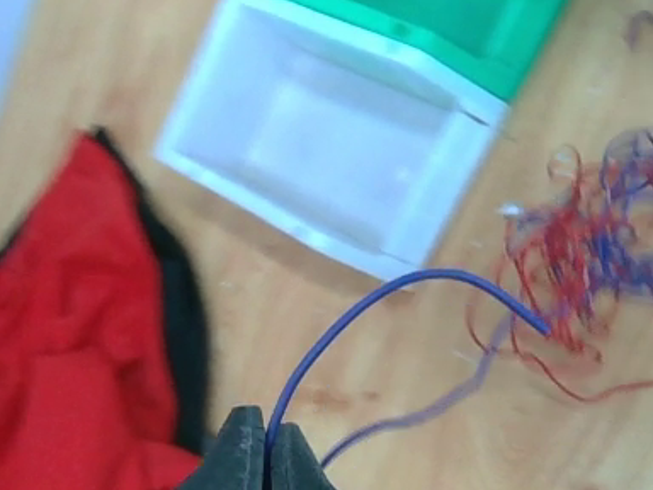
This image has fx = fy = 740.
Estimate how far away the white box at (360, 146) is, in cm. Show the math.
Real span ≈ 19.1 cm
Edge pixels: (192, 62), (462, 197)
Span in pixels = √((462 − 192)² + (197 − 62)²) = 302 px
Depth = focal length × real span / span in pixels = 740 × 19.1 / 302 = 46.8 cm
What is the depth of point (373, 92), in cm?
48.7
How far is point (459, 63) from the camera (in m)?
0.399
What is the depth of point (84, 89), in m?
0.624
